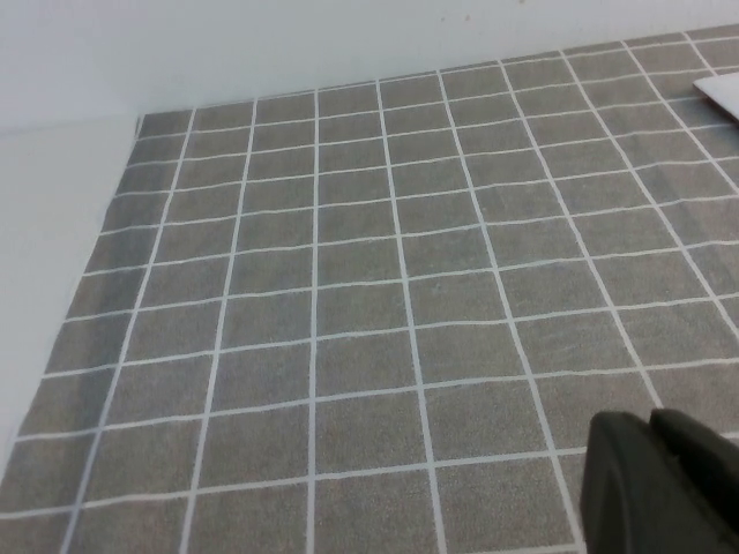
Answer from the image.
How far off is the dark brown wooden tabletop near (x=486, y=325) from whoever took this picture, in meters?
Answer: I can't see the dark brown wooden tabletop here.
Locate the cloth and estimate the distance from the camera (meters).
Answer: (x=105, y=266), 0.428 meters
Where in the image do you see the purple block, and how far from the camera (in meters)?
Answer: I'd need a view that shows the purple block, and this one doesn't.
